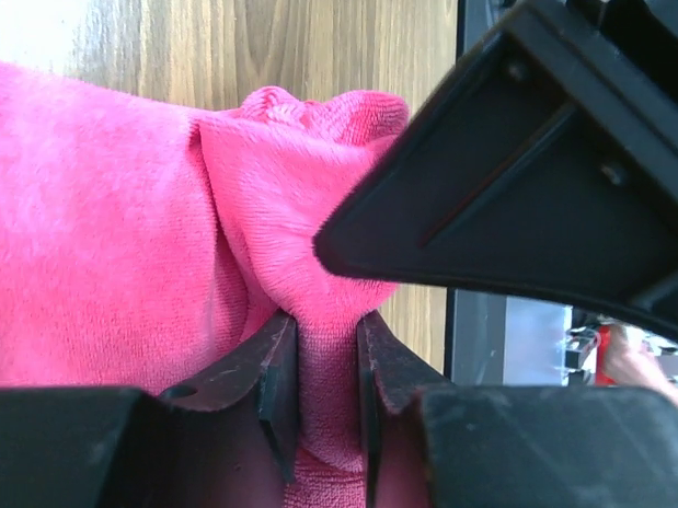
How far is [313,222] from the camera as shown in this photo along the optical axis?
4.90 inches

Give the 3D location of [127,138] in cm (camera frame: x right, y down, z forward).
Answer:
(-5.6, -3.1, 11.5)

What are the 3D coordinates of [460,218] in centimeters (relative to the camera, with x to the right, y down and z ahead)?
(3.1, -0.9, 10.9)

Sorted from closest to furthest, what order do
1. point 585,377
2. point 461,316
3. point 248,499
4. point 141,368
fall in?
point 248,499, point 141,368, point 461,316, point 585,377

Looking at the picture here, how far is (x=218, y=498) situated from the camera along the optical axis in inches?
2.38

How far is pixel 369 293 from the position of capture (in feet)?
0.420

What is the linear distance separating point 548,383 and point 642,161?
61.7cm

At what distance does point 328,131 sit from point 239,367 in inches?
2.96

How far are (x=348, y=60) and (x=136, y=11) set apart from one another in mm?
103

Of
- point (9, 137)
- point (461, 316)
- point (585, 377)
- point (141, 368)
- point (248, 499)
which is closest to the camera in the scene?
point (248, 499)

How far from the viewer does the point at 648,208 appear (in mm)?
91

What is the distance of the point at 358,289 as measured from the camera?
12.6cm

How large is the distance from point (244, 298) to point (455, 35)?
0.258m

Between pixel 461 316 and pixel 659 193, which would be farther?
pixel 461 316

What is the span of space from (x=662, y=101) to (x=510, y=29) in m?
0.032

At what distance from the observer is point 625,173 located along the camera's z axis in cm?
9.0

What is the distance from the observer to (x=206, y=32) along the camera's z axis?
0.136 metres

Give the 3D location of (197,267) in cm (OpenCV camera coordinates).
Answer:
(-4.2, 0.4, 12.7)

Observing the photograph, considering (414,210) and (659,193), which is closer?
(659,193)

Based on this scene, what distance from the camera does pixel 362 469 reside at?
0.415ft

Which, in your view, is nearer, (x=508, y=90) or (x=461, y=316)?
(x=508, y=90)

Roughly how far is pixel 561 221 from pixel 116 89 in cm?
11.8

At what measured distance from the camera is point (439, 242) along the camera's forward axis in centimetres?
11.3
